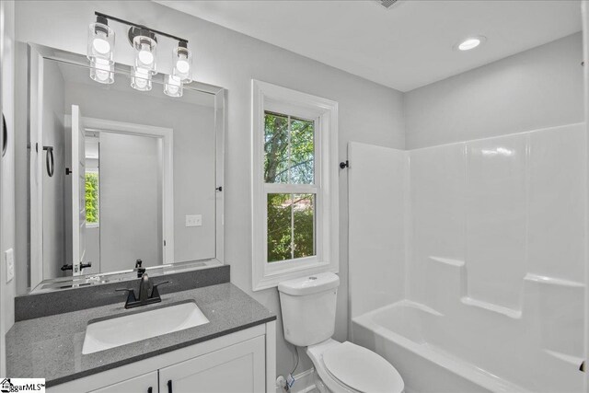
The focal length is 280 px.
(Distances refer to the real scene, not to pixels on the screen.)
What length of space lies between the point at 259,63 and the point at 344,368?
2002mm

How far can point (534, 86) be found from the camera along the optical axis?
80.4 inches

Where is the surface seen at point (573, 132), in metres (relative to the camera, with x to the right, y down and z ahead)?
(1.77, -0.41, 1.79)

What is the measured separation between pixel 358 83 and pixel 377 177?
0.84 meters

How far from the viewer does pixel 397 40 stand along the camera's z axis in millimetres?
1949

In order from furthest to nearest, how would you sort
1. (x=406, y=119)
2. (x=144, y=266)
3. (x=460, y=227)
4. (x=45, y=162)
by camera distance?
(x=406, y=119) > (x=460, y=227) > (x=144, y=266) > (x=45, y=162)

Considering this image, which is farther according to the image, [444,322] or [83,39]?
[444,322]

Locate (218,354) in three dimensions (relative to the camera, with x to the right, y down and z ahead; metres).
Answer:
(-0.30, 0.63, 1.12)

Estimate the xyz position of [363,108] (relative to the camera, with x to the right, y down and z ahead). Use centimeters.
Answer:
(62, -79, 252)

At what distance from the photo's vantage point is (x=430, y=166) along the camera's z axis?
2.56 meters

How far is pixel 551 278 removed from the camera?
1.87 meters

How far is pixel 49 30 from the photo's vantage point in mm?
1301

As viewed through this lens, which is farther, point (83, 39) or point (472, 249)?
point (472, 249)

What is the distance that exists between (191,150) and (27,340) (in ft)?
3.62

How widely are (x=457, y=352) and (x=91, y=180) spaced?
2.82 m

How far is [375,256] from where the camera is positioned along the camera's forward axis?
2.50m

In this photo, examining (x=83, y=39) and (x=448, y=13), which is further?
(x=448, y=13)

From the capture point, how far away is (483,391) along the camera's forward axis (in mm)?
1525

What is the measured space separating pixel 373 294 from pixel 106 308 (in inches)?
77.4

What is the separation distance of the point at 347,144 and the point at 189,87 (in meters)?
1.30

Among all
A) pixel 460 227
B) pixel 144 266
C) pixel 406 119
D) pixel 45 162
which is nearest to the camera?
pixel 45 162

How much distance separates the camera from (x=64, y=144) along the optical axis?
53.3 inches

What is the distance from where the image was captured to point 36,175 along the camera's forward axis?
1.27 m
